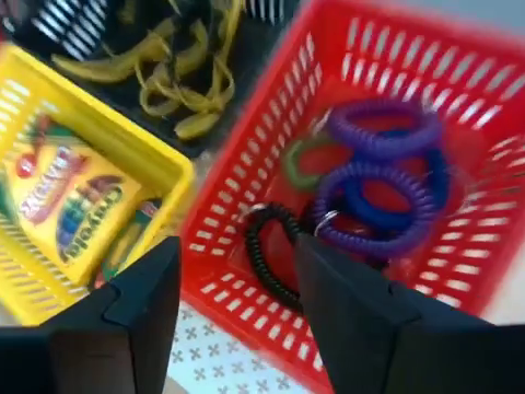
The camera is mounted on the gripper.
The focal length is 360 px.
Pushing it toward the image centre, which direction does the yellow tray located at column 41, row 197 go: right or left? Right
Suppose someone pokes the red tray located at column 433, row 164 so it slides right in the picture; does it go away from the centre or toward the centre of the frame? Away from the centre
